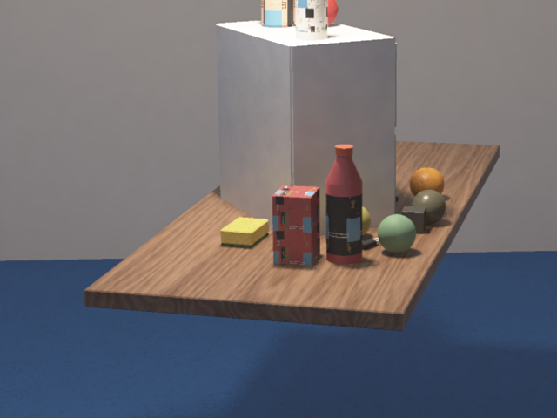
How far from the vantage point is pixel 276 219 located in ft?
7.907

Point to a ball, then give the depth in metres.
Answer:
(431, 205), 2.627 metres

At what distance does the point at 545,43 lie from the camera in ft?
16.276

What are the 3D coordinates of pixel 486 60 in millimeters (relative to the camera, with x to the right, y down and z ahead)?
(726, -517, 4973)

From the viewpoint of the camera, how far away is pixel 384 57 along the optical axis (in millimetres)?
2572

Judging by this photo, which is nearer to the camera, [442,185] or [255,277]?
[255,277]

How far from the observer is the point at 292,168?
8.364ft

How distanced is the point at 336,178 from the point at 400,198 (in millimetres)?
486

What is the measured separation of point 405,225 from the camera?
8.047 feet

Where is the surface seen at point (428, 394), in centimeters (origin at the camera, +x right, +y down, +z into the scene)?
(40.5, 50.1, 385.0)

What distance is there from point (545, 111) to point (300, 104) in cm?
266.1

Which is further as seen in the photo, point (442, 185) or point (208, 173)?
point (208, 173)

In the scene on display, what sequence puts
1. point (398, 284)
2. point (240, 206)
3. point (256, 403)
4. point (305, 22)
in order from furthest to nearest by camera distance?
point (256, 403) > point (240, 206) > point (305, 22) > point (398, 284)

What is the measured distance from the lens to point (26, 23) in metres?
4.918

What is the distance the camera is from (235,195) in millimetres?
2804

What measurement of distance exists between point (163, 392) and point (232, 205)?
3.968 feet

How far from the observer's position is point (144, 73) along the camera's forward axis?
496.8 centimetres
